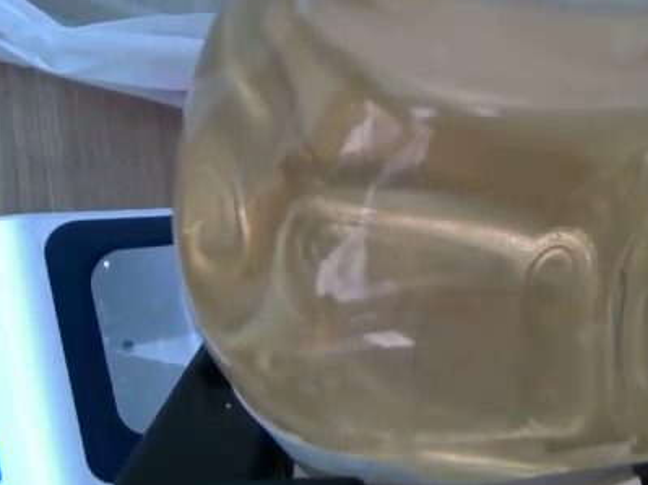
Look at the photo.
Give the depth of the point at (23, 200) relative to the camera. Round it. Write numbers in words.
nine inches
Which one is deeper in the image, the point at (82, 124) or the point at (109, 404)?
the point at (82, 124)
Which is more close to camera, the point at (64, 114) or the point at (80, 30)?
the point at (80, 30)
